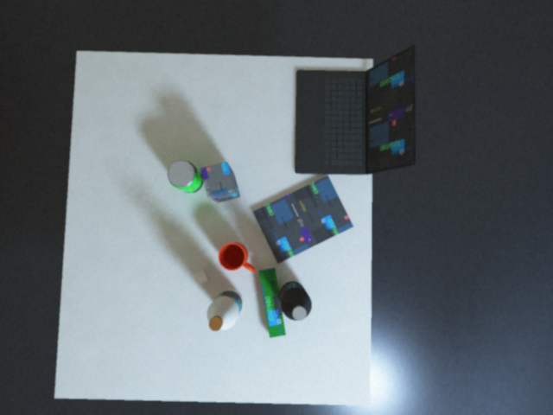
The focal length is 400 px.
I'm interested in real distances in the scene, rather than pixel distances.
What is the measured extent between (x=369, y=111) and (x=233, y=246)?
1.843ft

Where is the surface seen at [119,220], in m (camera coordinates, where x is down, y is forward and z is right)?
(0.039, 1.184, -0.461)

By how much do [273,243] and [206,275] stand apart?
21.2 centimetres

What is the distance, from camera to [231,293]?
108.2cm

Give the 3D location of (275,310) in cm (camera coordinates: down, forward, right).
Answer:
(28.9, 112.7, -0.4)

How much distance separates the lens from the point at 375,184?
74.31 inches

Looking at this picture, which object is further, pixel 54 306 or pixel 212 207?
pixel 54 306

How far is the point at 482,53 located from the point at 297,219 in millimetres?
1434

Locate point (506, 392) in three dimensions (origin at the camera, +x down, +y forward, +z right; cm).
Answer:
(83.8, 182.0, 104.1)

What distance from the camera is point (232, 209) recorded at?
1189 mm

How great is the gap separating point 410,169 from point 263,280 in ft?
3.553

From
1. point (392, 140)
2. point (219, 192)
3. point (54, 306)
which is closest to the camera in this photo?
point (219, 192)

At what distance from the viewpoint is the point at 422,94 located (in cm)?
192.1

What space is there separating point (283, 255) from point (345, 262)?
182mm

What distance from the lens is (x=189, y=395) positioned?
3.767 feet

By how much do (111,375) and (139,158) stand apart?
0.631 meters

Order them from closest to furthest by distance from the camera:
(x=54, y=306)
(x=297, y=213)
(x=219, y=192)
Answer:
(x=219, y=192), (x=297, y=213), (x=54, y=306)

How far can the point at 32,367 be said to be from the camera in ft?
5.954

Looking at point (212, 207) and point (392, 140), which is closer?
point (392, 140)

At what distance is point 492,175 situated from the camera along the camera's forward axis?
1.895 m

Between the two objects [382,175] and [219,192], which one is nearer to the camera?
[219,192]

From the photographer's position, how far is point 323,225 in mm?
1172

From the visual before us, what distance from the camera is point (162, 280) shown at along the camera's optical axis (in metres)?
1.172
